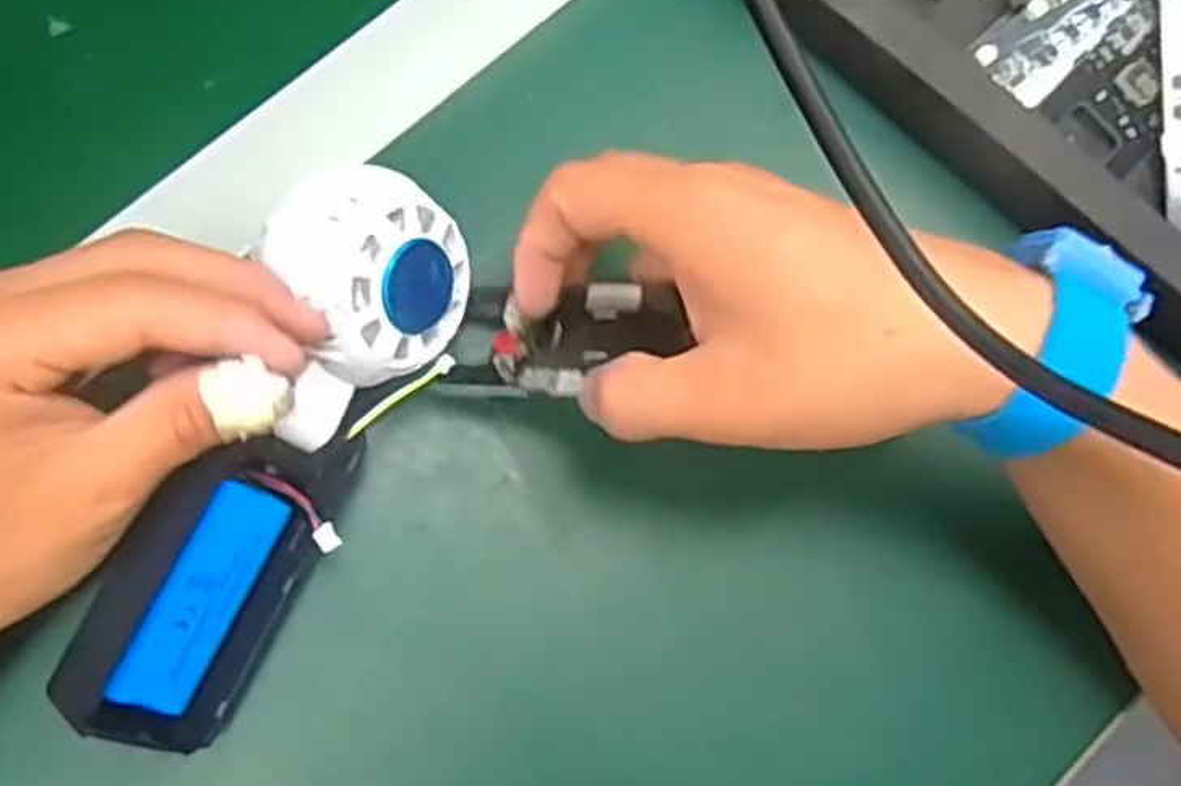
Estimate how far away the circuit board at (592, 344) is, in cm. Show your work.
Opposite edges: (489, 361), (688, 320)
Real size ≈ 6.2 cm
Size in the image = √((688 - 489)² + (361 - 320)²) = 203 px
Focal length ≈ 1040 px
Depth = focal length × real size / size in the image = 1040 × 6.2 / 203 = 31.8 cm
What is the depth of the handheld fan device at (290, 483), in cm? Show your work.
Opposite edges: (408, 177), (139, 748)
Real size ≈ 18.2 cm
Size in the image = √((408 - 139)² + (748 - 177)²) = 631 px
Depth = focal length × real size / size in the image = 1040 × 18.2 / 631 = 30.0 cm
